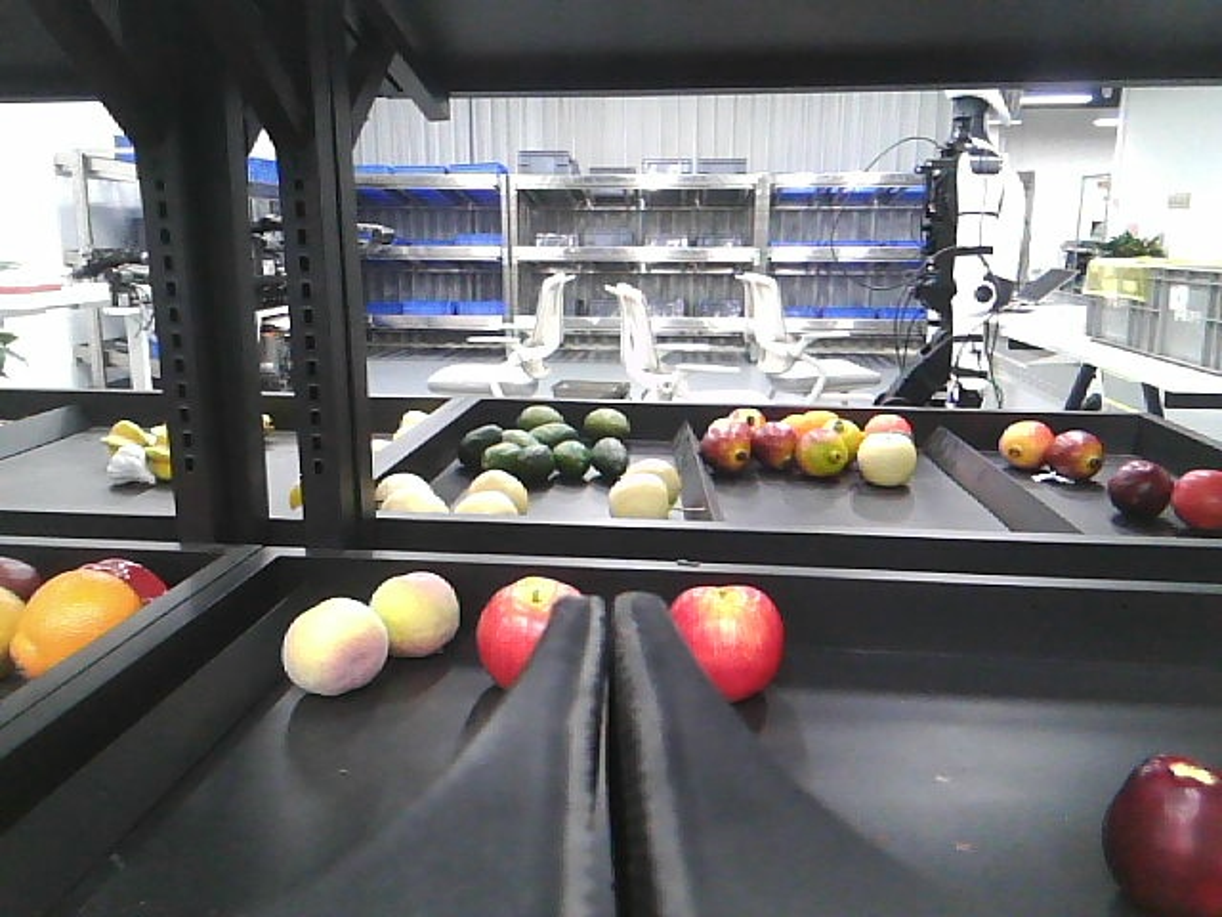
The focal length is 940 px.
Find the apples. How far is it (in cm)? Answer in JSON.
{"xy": [730, 637], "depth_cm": 73.5}
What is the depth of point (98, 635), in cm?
76.7
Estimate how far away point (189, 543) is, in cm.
94.8
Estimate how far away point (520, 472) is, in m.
1.36
